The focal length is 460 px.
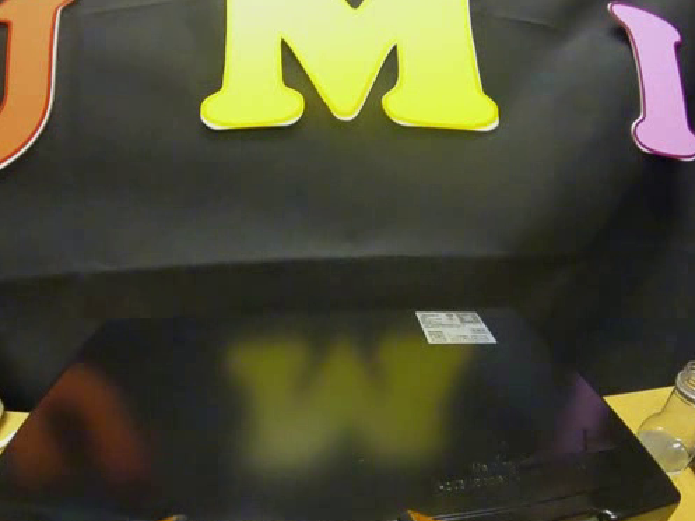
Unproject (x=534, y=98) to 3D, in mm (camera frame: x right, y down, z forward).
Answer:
(230, -234, 484)

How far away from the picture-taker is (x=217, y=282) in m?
0.482

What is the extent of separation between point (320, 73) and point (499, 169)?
0.770 ft

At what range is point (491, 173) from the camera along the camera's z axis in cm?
50.0

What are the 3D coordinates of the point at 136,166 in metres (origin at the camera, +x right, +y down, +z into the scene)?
(-0.225, -0.126, 0.443)

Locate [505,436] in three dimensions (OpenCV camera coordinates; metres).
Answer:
(0.073, 0.085, 0.176)

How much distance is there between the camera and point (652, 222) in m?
0.530

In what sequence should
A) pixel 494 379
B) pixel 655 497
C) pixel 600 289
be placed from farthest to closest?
1. pixel 600 289
2. pixel 494 379
3. pixel 655 497

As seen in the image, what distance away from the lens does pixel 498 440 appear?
0.173 metres

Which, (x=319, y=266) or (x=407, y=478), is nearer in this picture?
(x=407, y=478)

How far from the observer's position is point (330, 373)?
227mm

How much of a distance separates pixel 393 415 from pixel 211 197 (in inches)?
14.05

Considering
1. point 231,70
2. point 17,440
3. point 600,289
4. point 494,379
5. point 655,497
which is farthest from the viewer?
point 600,289

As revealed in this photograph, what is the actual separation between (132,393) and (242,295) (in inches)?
11.30

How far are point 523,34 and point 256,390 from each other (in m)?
0.553

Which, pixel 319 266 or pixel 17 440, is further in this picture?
pixel 319 266

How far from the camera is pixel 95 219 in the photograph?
17.59 inches

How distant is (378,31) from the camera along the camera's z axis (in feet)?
1.465

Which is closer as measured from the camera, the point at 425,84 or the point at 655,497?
the point at 655,497

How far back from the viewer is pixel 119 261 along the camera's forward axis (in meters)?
0.461

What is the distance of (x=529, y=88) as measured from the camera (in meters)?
0.481

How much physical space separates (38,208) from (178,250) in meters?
0.186

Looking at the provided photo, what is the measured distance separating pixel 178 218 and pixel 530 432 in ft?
1.365
